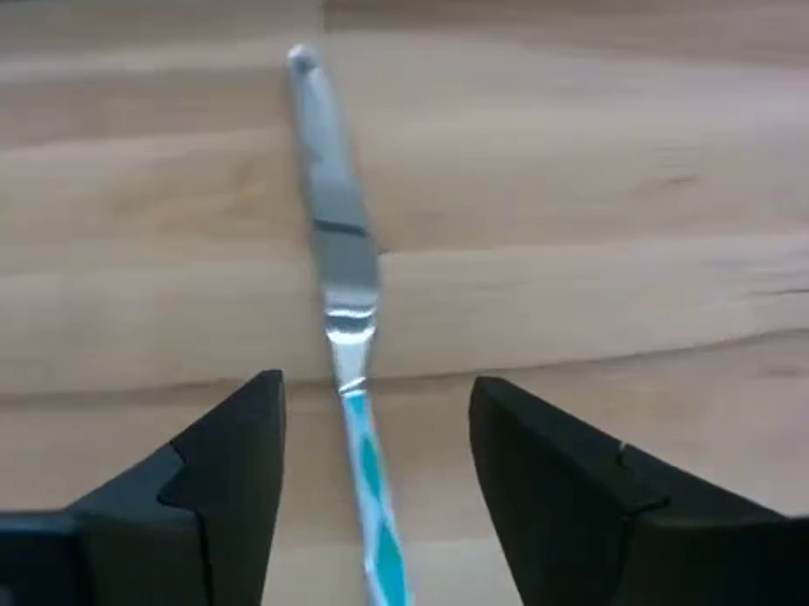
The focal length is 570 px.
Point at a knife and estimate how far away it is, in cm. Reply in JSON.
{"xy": [332, 205], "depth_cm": 17.5}
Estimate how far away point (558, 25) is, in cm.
17.6
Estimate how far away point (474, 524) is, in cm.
16.5
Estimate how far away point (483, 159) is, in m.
0.174
